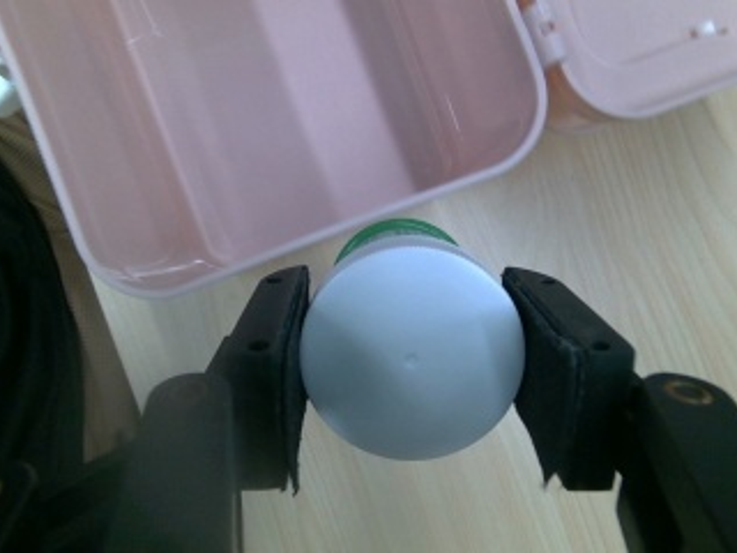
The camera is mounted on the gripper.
[INFO] sensor-to-box near (252, 127) distance: 28.3 cm
[INFO] bottle (x, y): (411, 346)
